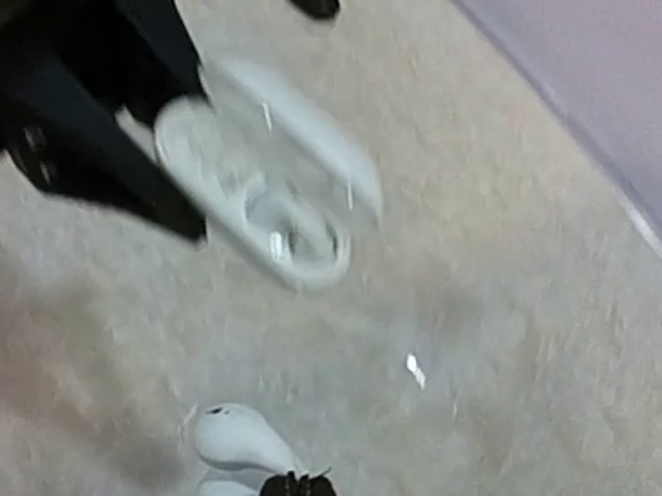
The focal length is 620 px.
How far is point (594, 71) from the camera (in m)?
0.61
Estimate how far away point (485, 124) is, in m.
0.61
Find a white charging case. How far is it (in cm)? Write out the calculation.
Location: (275, 178)
Opposite edges: (181, 99), (350, 237)
Size in the image = √((350 - 181)² + (237 - 99)²) = 218 px
Actual size ≈ 6.3 cm
Depth = focal length × actual size / size in the image = 620 × 6.3 / 218 = 17.9 cm
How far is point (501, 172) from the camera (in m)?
0.58
